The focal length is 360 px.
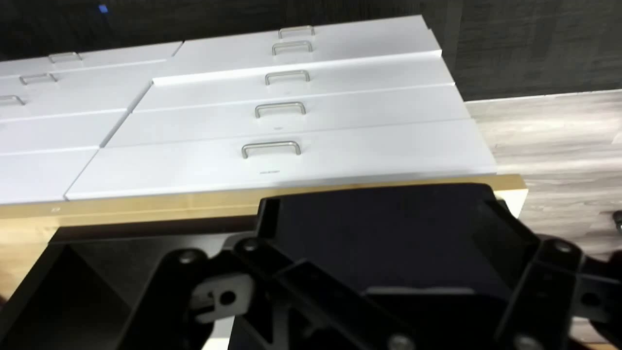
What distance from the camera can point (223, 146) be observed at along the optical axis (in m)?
0.740

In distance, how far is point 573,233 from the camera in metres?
2.044

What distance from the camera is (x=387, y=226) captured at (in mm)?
454

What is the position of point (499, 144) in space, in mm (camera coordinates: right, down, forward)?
(852, -144, 1632)

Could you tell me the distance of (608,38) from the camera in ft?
4.217

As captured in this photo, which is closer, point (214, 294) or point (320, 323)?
point (320, 323)

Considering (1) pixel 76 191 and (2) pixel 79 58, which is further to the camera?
(2) pixel 79 58

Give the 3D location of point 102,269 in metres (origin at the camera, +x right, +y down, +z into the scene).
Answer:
(-0.402, 0.177, 0.681)

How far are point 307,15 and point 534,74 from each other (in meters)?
0.905

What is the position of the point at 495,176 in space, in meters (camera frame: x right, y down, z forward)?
(0.294, 0.001, 0.577)

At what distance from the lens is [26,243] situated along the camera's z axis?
27.57 inches

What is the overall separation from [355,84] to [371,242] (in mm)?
533

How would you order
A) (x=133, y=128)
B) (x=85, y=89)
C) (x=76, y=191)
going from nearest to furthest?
(x=76, y=191), (x=133, y=128), (x=85, y=89)

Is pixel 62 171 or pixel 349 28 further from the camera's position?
pixel 349 28

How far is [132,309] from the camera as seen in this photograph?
0.781 metres

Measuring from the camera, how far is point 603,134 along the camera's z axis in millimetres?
1571

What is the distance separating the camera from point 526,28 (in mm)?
1273

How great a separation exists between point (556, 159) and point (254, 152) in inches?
62.68

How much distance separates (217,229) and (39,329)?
31.2 cm

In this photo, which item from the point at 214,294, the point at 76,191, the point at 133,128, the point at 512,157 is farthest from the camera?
the point at 512,157

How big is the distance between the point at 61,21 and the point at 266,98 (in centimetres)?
103.7

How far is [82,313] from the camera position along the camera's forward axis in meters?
0.649

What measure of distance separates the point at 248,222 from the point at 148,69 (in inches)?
30.09
